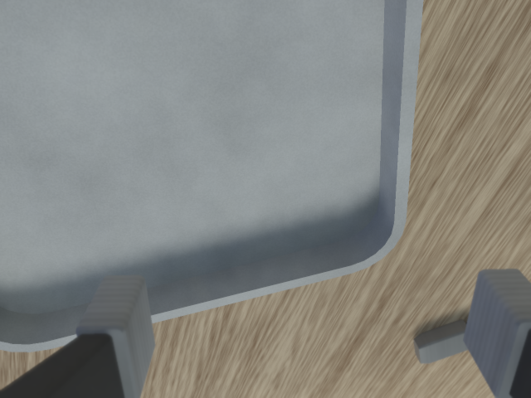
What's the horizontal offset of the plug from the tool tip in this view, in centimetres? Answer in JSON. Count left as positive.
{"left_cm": -10.3}

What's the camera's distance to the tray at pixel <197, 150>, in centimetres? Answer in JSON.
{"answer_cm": 17.9}

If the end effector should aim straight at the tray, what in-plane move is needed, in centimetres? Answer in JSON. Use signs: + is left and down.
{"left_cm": 3.7, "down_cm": -0.7}

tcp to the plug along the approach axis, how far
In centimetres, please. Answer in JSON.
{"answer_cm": 13.9}

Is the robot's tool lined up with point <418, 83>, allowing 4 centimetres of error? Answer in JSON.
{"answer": false}

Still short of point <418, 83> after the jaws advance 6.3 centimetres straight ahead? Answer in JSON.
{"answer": true}

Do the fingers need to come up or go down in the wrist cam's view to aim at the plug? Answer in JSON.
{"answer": "down"}

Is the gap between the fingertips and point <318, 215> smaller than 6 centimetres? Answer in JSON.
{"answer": false}

